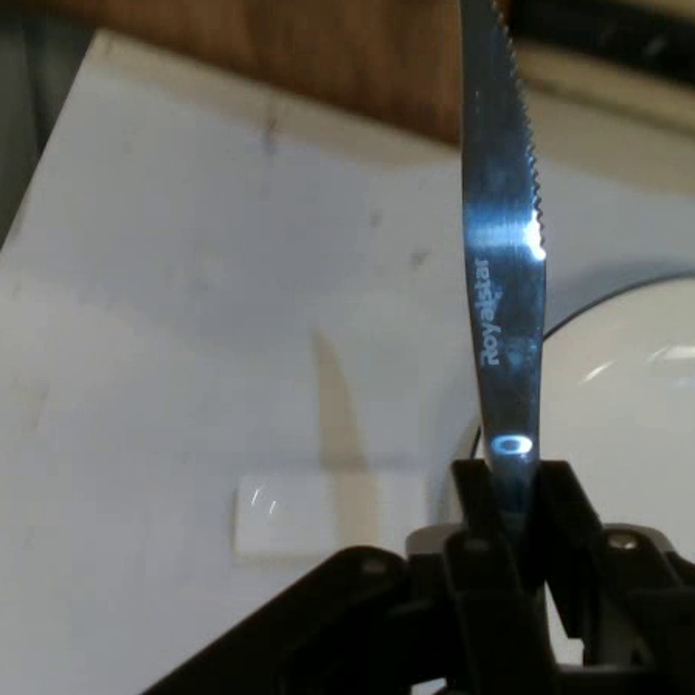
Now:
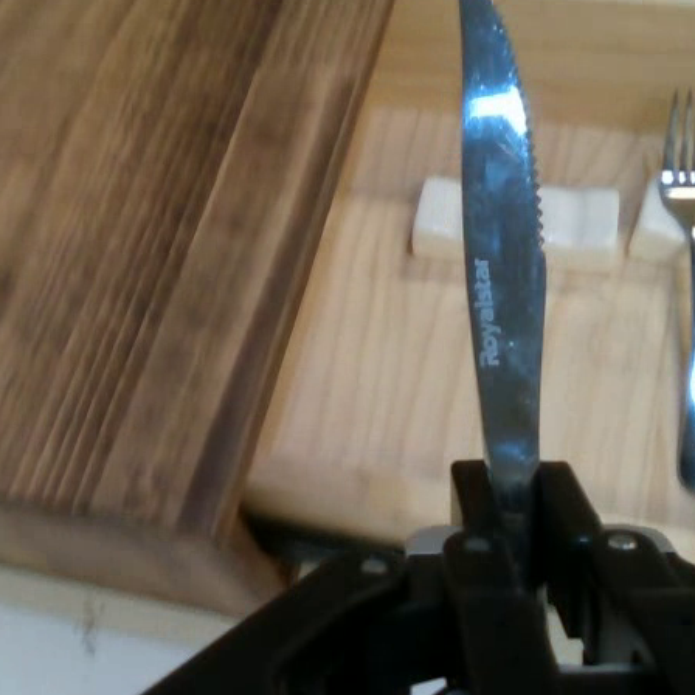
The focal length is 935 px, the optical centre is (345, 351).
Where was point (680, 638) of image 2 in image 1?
on the gripper
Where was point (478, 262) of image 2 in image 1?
moved
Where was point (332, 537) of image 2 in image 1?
[586, 3]
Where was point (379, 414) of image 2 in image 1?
out of view
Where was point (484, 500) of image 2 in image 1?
on the gripper
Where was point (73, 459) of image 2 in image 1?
out of view
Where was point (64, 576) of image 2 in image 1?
[250, 76]
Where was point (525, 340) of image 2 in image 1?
moved
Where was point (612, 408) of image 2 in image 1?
out of view
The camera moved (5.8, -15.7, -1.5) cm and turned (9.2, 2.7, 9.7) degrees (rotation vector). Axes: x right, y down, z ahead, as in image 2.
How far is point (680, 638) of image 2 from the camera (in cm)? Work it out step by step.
Match in image 1: it moves with the camera, so can't triangulate
Depth ≈ 10.5 cm
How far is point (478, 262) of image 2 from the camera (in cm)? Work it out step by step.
Match in image 1: it moved, so can't triangulate
Depth ≈ 17.3 cm
